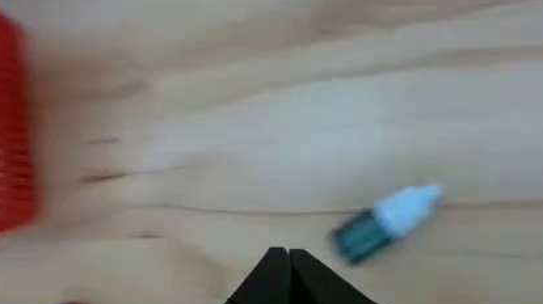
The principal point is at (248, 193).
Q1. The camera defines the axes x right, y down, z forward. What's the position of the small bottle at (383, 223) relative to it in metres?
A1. [0.055, 0.012, 0.174]

